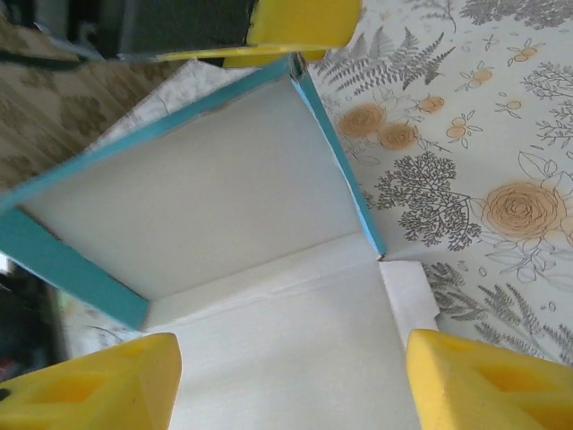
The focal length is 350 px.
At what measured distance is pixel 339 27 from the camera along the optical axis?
108 mm

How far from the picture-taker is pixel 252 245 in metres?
0.244

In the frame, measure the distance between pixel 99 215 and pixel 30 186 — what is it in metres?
0.039

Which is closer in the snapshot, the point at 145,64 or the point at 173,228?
the point at 173,228

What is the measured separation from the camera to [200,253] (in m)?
0.246

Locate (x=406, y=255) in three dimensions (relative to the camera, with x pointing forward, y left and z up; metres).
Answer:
(0.219, -0.073, -0.026)

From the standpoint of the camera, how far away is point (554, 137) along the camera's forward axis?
221 mm

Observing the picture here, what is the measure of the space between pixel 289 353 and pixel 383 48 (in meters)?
0.300

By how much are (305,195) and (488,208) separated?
113mm

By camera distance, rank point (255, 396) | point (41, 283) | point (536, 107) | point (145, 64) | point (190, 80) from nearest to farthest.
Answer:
point (255, 396) → point (536, 107) → point (41, 283) → point (190, 80) → point (145, 64)

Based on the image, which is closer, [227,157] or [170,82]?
[227,157]

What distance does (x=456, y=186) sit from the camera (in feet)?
0.758

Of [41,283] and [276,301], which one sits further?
[41,283]

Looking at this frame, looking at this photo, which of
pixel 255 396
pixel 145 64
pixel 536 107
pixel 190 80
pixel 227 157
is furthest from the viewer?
pixel 145 64

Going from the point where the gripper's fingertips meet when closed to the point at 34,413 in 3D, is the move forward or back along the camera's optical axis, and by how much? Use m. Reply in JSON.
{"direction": "back", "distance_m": 0.035}

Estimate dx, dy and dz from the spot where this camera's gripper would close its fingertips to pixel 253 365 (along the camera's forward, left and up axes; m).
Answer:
(0.128, 0.024, -0.060)

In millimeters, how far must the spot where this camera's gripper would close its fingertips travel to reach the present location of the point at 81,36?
102

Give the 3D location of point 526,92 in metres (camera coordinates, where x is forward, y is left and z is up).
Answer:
(0.249, -0.171, 0.088)

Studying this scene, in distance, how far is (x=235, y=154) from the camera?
0.189m

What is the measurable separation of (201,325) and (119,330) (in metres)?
0.084

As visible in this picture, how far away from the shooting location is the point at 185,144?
0.181m

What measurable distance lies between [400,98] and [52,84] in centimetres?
50.9

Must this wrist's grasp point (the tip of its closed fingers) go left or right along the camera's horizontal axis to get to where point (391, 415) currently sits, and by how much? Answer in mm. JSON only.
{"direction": "right", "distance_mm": 51}

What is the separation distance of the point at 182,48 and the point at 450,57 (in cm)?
28.3

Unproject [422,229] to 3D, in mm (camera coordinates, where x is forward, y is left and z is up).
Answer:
(225, -86, -10)

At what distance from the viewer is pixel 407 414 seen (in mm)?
173

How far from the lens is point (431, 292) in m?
0.200
